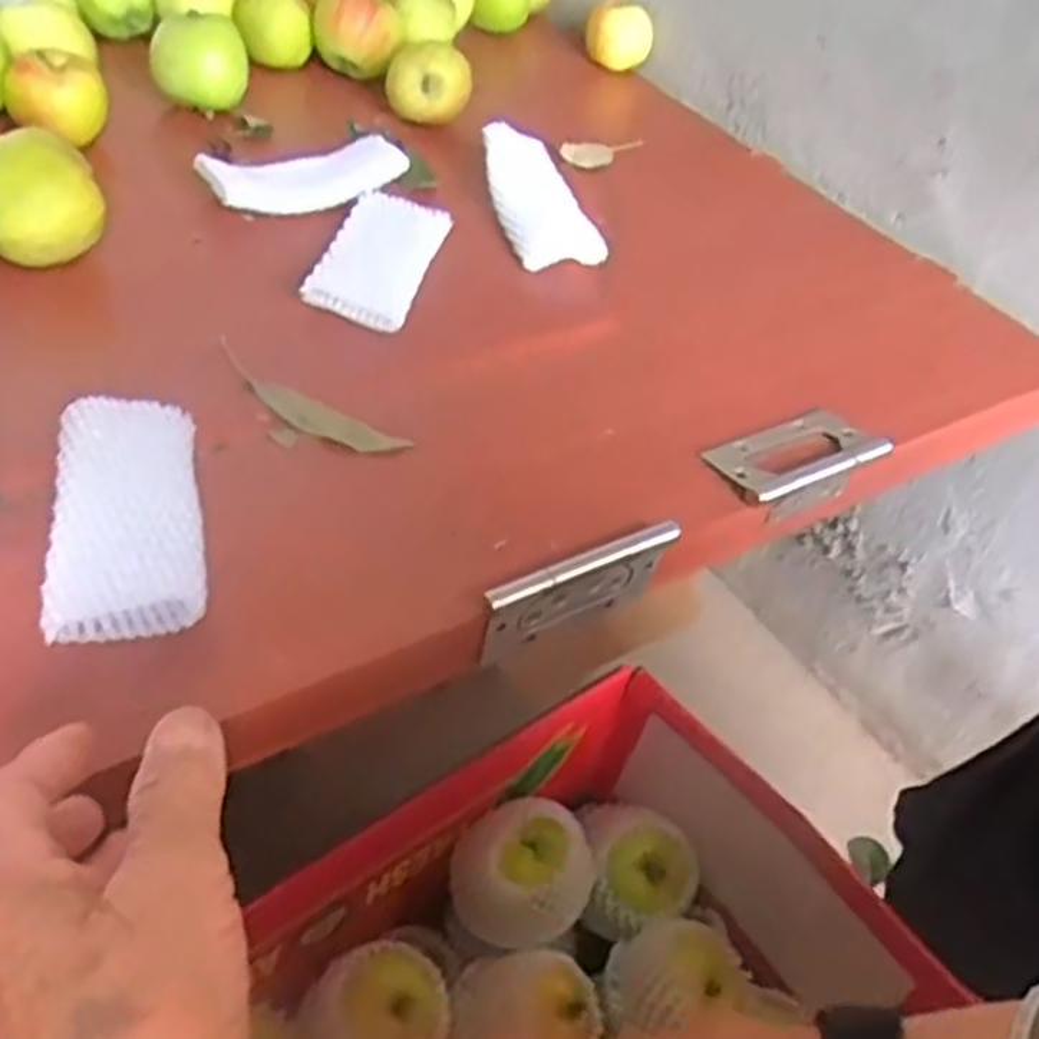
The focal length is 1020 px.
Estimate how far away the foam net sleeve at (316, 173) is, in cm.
62.4
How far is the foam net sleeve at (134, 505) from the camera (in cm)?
41.6
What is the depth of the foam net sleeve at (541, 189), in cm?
65.2
